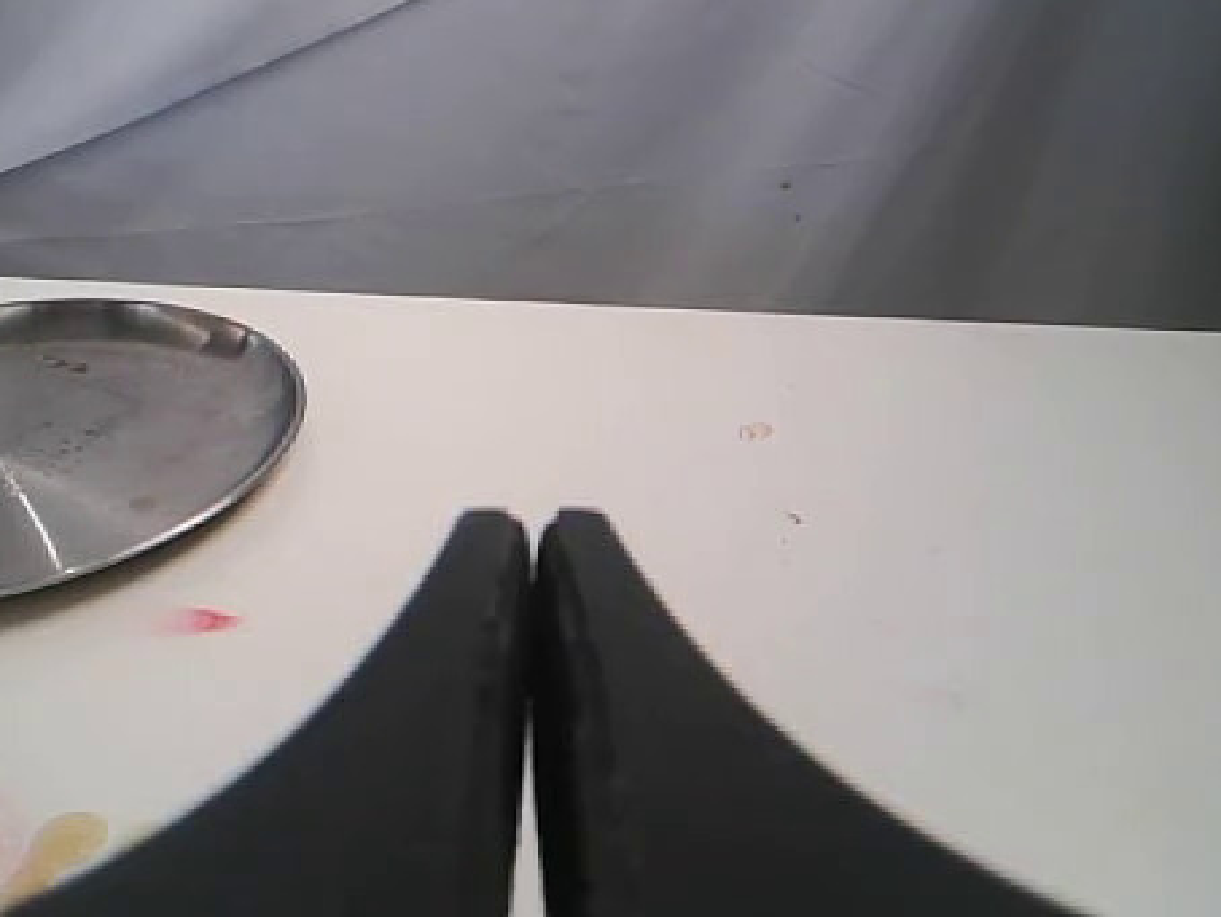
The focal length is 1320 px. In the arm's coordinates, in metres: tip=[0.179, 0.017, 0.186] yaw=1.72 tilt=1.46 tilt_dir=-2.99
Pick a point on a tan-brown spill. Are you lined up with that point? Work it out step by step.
Tan-brown spill: at (71, 840)
Spot straight below the gripper: below the image
Offset right in the image ≈ -0.127 m
Offset up in the image ≈ 0.181 m
Image right, in the arm's axes = (cos(yaw), sin(yaw)) = (cos(1.72), sin(1.72)) = (-0.149, 0.989)
Image up, in the arm's axes = (-sin(yaw), cos(yaw)) = (-0.989, -0.149)
Move = offset right × image right + offset up × image up = -0.127 × (-0.149, 0.989) + 0.181 × (-0.989, -0.149) = (-0.160, -0.153) m
New position = tip + move = (0.179, 0.017) + (-0.160, -0.153) = (0.019, -0.136) m
Distance to move = √((-0.160)² + (-0.153)²) = 0.221 m
Lined up (within 0.02 m)? 0.221 ≥ 0.02, so no
